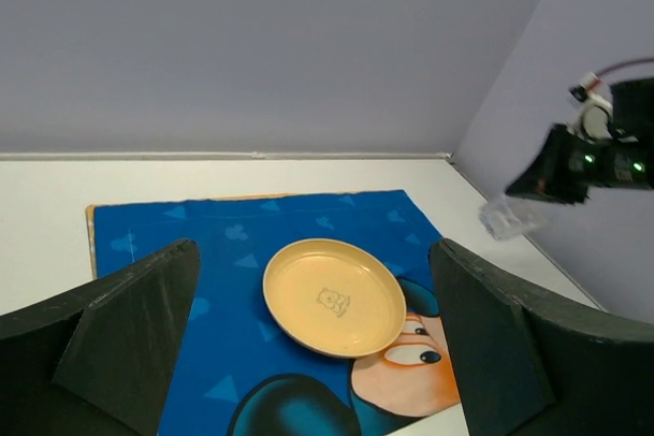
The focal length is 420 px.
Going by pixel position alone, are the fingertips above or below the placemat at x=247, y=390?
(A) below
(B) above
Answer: (B) above
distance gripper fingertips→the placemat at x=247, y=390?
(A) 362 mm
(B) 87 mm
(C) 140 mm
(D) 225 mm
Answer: (A) 362 mm
